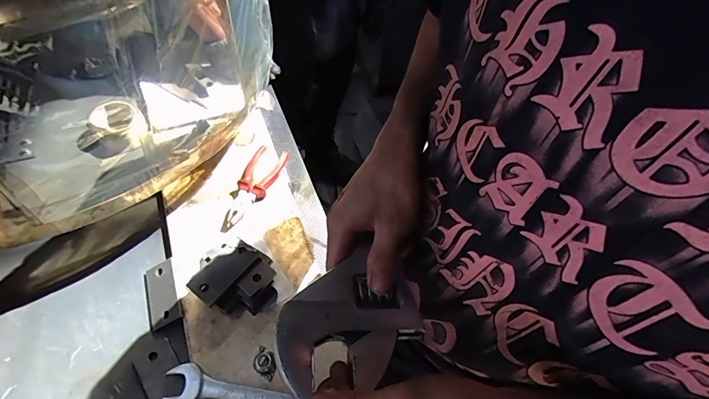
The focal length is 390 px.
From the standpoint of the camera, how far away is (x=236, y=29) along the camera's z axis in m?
0.546

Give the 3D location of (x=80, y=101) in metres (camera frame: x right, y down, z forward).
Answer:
(-0.290, -0.104, 0.414)

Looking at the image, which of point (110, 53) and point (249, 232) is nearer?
point (110, 53)

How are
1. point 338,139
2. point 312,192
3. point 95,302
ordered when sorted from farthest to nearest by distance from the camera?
point 338,139 > point 312,192 > point 95,302

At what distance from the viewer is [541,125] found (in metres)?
0.227

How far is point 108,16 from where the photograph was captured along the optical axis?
381mm

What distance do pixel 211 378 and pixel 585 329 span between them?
1.508 feet

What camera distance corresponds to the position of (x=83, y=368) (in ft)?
1.750

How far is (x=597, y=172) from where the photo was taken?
210 millimetres

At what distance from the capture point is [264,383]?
523 millimetres

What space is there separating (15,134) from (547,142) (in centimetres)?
48.4

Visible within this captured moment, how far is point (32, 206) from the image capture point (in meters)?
0.484

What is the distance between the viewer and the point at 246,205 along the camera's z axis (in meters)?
0.664

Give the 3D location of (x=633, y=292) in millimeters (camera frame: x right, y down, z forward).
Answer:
(156, 52, 219)

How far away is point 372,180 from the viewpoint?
32.8 centimetres

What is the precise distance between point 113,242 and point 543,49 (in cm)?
66.7

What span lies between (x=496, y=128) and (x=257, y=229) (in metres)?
0.481

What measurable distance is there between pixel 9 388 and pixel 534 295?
25.41 inches

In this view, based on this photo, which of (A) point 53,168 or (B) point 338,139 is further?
(B) point 338,139

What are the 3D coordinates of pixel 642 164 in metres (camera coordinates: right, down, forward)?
(0.141, -0.017, 0.191)

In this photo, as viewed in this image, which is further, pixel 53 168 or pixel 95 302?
pixel 95 302

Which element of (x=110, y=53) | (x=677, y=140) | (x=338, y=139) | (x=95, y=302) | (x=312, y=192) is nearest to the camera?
(x=677, y=140)

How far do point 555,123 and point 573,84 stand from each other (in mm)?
22
